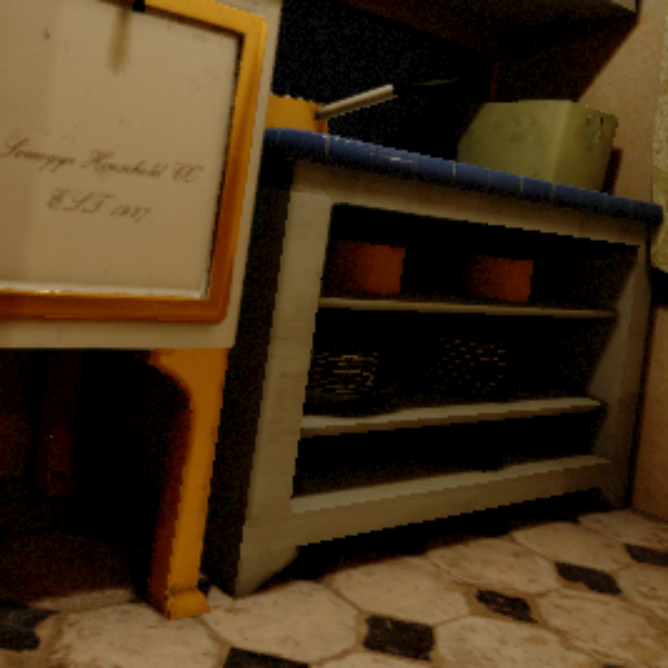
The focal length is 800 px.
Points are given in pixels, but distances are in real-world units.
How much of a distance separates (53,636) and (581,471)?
1.37m

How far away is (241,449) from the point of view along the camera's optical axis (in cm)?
146

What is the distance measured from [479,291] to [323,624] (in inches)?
35.7

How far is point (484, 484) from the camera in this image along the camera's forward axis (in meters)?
1.89

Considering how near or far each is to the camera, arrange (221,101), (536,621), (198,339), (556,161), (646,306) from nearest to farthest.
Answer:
(221,101)
(198,339)
(536,621)
(556,161)
(646,306)

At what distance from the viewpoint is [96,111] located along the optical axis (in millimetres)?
1079

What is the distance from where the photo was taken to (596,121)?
2.26 m

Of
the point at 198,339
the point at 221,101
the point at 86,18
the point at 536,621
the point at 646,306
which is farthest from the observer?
the point at 646,306

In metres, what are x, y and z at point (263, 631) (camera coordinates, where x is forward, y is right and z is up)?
(1.39, -0.12, -0.46)

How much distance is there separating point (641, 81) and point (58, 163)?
1.81 metres

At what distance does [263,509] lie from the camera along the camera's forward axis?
1473 mm

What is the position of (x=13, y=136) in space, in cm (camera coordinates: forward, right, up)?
(101, -43, 27)

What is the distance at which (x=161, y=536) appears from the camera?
54.7 inches

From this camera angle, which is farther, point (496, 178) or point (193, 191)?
point (496, 178)

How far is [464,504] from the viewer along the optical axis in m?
1.86

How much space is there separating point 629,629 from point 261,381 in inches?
32.5

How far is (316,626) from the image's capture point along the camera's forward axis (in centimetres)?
144

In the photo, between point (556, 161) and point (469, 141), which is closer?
point (556, 161)

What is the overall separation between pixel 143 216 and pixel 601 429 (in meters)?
1.52

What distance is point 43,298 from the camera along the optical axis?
109 cm

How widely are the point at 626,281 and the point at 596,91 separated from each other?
609mm

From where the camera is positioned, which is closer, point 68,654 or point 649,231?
point 68,654

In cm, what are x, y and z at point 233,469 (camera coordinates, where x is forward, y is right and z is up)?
(147, -18, -22)
